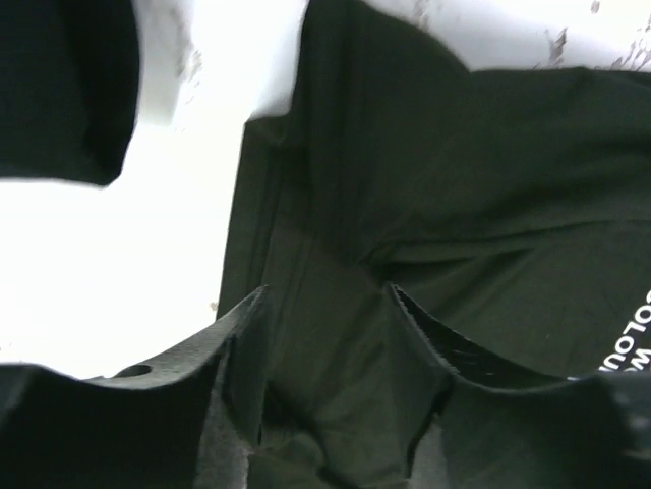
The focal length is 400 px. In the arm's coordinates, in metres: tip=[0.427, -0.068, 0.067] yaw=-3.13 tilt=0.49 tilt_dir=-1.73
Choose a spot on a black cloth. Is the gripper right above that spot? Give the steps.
Black cloth: at (489, 193)
Spot straight below the gripper: (319, 244)
Gap right in the image ~ 0.084 m
Gap up in the image ~ 0.023 m
Image right, in the arm's axes = (cos(yaw), sin(yaw)) = (cos(-3.13), sin(-3.13)) = (-1.000, -0.012)
Image up, in the arm's axes = (-sin(yaw), cos(yaw)) = (0.012, -1.000)
Move = gap right * image right + gap up * image up = 0.084 * (-1.000, -0.012) + 0.023 * (0.012, -1.000) = (-0.084, -0.024) m
Target = tip + move = (0.427, -0.068) + (-0.084, -0.024) = (0.343, -0.092) m
Distance to move = sqrt((-0.084)**2 + (-0.024)**2) = 0.087 m
Lined up (within 0.02 m)? 0.087 >= 0.02, so no
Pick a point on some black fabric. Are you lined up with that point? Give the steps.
Black fabric: at (68, 51)
Spot straight below the gripper: (319, 244)
Gap right in the image ~ -0.067 m
Gap up in the image ~ 0.083 m
Image right, in the arm's axes = (cos(yaw), sin(yaw)) = (cos(-3.13), sin(-3.13)) = (-1.000, -0.012)
Image up, in the arm's axes = (-sin(yaw), cos(yaw)) = (0.012, -1.000)
Move = gap right * image right + gap up * image up = -0.067 * (-1.000, -0.012) + 0.083 * (0.012, -1.000) = (0.068, -0.082) m
Target = tip + move = (0.427, -0.068) + (0.068, -0.082) = (0.495, -0.150) m
Distance to move = sqrt(0.068**2 + (-0.082)**2) = 0.107 m
Lined up (within 0.02 m)? 0.107 >= 0.02, so no
